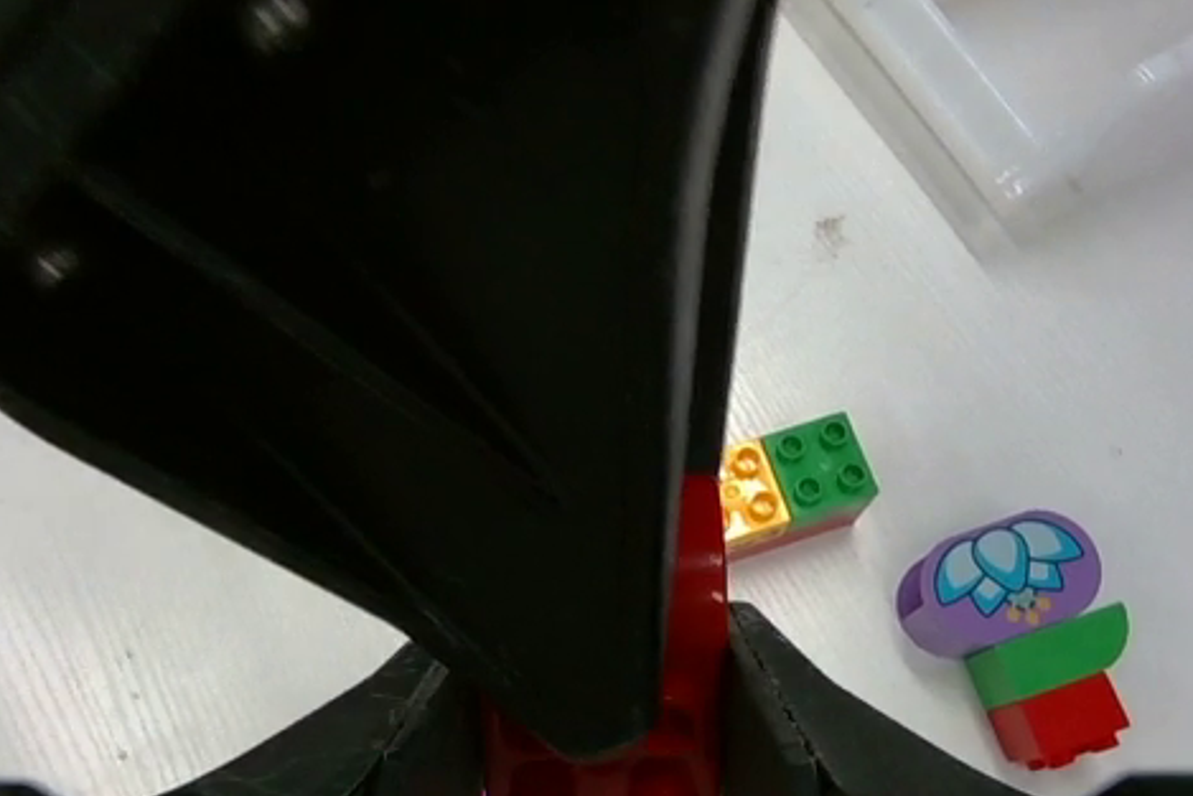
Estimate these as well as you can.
- Would shifting the yellow brick near <751, 499> to the right, in the camera's view, reduce its clearance from the green brick near <1051, 657>?
1: yes 2: no
- 1
- Bucketing x into two bins where bin 0 is the left half, which does the red lego near <1074, 720> fall in, column 0 or column 1?
1: column 0 2: column 1
- 2
- In a y-up frame laid over the photo, is the y component of the offset vector from the yellow brick near <751, 499> toward the red lego near <1074, 720> negative or positive?
1: negative 2: positive
- 1
- Splitting the picture with one vertical line so the red lego near <1074, 720> and the yellow brick near <751, 499> land on different sides, which side gets the yellow brick near <751, 499>: left or right?
1: left 2: right
- 1
